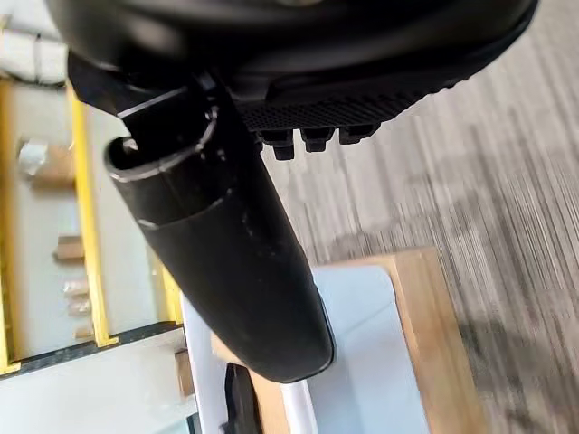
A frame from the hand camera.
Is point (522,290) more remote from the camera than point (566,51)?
Yes.
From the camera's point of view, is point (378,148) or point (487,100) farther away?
point (378,148)
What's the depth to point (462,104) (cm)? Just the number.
55.3
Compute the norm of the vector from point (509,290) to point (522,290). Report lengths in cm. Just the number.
1.9
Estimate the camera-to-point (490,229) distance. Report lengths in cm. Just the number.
53.4
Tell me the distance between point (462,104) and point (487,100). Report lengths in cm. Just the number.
4.3
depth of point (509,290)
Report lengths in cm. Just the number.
51.7
